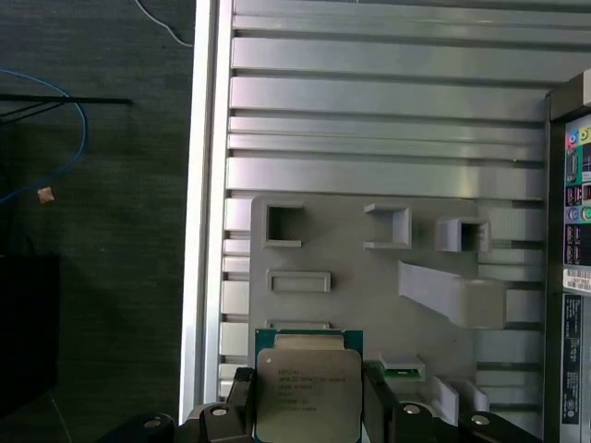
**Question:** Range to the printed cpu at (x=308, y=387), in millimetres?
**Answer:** Around 141 millimetres

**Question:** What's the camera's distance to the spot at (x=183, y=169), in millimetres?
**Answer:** Around 1187 millimetres

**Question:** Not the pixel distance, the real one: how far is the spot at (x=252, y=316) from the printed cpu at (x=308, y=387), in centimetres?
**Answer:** Around 20.8 centimetres

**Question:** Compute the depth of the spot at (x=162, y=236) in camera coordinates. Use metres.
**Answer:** Around 1.183 metres

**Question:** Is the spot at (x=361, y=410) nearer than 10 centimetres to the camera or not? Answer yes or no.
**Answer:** No

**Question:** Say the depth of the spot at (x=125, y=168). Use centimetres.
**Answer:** Around 118.6 centimetres

